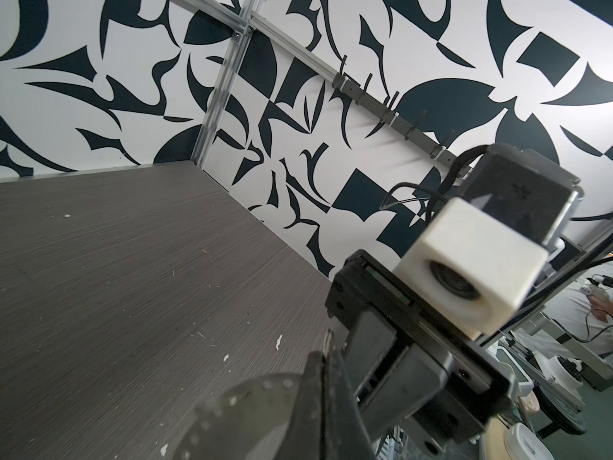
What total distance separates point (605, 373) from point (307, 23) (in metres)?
1.102

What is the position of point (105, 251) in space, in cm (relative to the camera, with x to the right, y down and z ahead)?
(-36.5, 3.6, 50.0)

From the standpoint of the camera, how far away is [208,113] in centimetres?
84.3

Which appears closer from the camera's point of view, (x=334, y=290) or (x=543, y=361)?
(x=334, y=290)

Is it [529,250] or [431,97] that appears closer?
[529,250]

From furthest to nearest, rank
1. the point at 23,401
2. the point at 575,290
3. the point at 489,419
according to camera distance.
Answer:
the point at 575,290 → the point at 23,401 → the point at 489,419

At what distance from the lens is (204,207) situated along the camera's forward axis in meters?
0.741

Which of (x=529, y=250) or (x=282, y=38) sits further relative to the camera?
(x=282, y=38)

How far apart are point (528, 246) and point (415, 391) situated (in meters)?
0.077

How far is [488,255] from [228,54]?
892 mm

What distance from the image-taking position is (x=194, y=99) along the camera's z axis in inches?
30.45

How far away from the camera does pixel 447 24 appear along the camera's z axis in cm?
55.4

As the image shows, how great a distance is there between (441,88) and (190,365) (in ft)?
2.436

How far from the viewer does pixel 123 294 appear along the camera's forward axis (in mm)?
462

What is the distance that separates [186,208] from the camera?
2.300 ft

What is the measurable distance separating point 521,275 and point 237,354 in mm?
496

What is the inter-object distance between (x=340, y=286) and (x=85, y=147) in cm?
71.8

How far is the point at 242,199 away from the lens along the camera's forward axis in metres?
0.917

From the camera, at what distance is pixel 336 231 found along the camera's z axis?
0.808 m

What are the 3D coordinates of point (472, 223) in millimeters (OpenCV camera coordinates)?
(50, -2, 75)

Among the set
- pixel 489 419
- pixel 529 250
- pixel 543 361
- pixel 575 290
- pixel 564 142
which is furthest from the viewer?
pixel 543 361

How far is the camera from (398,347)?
13.1cm

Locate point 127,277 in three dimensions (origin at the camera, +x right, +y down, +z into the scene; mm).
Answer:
(-316, 77, 487)
